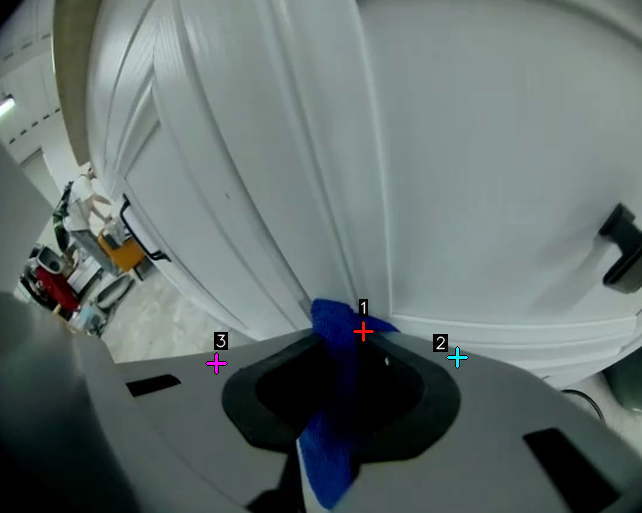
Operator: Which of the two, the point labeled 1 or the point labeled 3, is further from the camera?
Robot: That would be the point labeled 1.
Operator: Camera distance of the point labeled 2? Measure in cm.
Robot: I'd estimate 4.6 cm.
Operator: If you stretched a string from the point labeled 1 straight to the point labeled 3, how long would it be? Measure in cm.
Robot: ~5.9 cm
